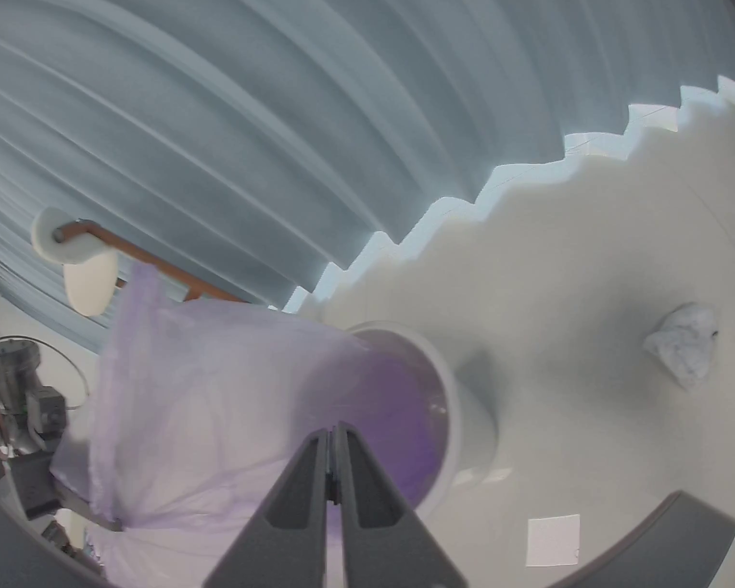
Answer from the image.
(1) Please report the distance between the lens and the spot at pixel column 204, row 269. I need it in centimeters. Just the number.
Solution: 74.2
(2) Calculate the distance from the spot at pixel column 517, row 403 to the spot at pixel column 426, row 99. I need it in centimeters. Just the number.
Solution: 51.1
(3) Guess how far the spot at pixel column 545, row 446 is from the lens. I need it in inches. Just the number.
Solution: 10.6
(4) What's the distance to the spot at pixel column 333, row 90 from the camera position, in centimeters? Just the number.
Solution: 39.6
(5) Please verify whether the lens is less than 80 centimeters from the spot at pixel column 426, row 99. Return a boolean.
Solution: True
